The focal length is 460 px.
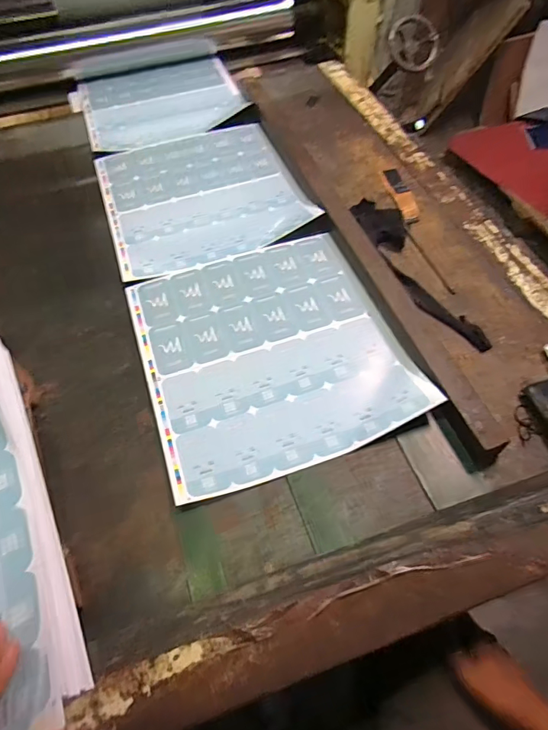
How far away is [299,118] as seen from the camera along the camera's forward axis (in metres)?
1.048

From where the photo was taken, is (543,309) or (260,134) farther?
(260,134)

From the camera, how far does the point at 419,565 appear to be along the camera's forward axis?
0.499 m

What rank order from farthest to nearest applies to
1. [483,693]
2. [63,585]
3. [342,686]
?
[342,686] > [483,693] > [63,585]

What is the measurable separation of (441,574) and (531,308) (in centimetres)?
44.6

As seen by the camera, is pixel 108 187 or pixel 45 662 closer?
pixel 45 662

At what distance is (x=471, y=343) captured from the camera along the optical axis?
0.677m

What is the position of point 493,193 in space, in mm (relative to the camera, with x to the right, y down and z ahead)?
(966, -757, 2045)

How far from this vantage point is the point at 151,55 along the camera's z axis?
4.059 ft

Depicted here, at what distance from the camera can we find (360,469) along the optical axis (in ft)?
1.894

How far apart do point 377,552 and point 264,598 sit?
0.438 feet

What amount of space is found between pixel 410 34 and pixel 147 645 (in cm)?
133.6

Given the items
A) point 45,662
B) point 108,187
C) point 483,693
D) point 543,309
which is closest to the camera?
point 45,662

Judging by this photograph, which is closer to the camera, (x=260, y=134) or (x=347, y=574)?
(x=347, y=574)

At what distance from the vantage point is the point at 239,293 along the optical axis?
0.749 m

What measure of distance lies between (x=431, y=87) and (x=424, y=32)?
142.3 cm

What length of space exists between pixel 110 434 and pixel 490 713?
540mm

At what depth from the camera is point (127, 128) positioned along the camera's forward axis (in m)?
1.048

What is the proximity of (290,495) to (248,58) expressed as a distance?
1232 millimetres

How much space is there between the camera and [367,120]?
41.18 inches

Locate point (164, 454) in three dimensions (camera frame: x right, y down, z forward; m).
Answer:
(-0.141, 0.115, 0.597)

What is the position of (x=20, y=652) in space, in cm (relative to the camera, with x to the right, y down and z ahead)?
(-16.8, 19.0, 30.7)

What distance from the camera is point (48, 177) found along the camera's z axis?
0.928 meters
